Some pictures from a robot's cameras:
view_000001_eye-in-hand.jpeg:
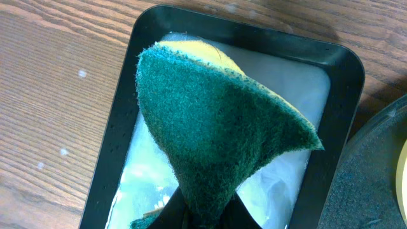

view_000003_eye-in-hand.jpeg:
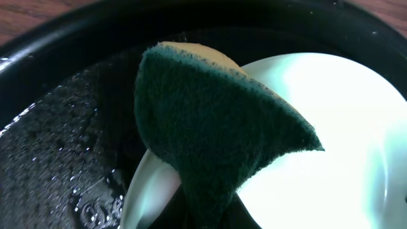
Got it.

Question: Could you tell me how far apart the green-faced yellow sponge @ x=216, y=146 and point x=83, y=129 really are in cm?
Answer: 6.9 cm

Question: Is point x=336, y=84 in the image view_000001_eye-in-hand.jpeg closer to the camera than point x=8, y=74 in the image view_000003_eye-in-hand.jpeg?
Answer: nope

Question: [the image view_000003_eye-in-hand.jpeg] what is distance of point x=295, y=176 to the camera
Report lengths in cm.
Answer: 13.2 cm

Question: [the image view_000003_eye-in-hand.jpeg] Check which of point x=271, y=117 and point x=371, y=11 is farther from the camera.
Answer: point x=371, y=11

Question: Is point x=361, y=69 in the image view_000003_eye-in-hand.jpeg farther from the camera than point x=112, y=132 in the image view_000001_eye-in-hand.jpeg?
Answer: nope

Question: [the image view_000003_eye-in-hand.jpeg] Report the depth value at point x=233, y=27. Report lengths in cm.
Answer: 10.7 cm

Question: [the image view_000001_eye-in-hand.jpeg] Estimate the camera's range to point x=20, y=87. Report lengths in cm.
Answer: 23.8 cm

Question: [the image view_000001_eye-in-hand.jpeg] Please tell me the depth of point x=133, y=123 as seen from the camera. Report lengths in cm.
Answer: 21.0 cm

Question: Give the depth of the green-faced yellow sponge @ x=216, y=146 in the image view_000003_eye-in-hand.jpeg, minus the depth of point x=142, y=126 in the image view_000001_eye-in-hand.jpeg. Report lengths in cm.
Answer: -14.4 cm

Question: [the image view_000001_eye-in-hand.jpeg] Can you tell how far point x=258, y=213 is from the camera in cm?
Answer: 19.6 cm

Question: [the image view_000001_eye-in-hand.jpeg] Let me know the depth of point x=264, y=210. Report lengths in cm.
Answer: 19.5 cm

